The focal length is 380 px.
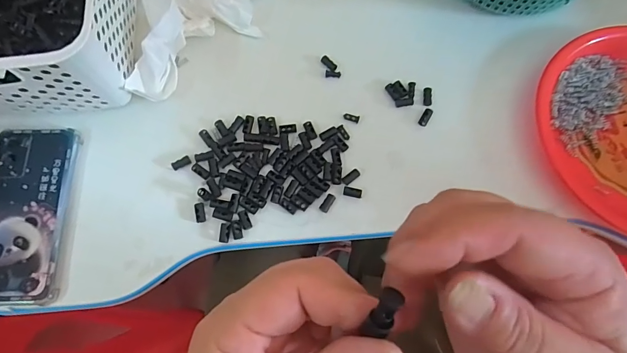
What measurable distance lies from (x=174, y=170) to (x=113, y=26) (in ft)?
0.483

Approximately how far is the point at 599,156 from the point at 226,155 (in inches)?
15.45

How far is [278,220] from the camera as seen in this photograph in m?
0.363

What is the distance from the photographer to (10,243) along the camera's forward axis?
34.3cm

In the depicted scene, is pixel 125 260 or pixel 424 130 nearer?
pixel 125 260

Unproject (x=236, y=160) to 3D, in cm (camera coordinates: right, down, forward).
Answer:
(-7.8, -1.6, 37.6)

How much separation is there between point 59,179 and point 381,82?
339 millimetres

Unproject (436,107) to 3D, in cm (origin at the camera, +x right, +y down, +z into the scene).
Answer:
(13.2, -7.4, 40.2)

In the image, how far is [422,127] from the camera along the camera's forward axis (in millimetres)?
398

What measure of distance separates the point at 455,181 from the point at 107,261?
0.344 metres

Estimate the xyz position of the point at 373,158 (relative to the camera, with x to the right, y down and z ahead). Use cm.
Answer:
(6.1, -1.8, 38.5)

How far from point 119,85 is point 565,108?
461mm

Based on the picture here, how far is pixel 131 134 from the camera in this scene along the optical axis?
0.387 metres

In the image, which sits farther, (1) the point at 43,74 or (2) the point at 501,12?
(2) the point at 501,12

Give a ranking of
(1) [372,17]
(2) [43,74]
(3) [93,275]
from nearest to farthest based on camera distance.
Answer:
(2) [43,74] < (3) [93,275] < (1) [372,17]

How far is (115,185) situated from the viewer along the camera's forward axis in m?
0.373

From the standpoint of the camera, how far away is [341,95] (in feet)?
1.326

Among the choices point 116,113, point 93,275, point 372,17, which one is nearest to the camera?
point 93,275

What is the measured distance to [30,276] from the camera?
1.096 ft

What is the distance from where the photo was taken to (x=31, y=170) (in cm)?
36.5

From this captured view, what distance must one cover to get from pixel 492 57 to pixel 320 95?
0.196 meters

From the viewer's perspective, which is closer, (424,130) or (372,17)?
(424,130)

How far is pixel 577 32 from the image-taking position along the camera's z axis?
422 mm
